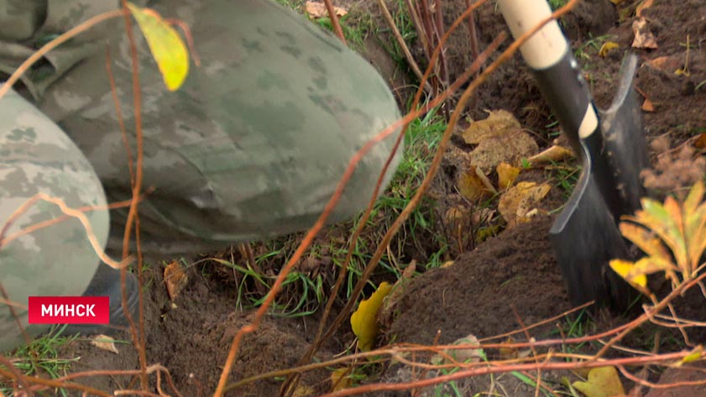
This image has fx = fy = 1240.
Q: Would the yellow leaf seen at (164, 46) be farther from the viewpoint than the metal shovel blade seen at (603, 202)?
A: No
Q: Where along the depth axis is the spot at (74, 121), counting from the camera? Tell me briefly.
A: The camera is 102.0 centimeters from the spot at (74, 121).
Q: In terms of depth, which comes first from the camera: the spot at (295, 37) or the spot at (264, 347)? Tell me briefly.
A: The spot at (295, 37) is closer to the camera.
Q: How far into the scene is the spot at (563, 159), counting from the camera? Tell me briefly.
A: Approximately 137.1 centimeters.
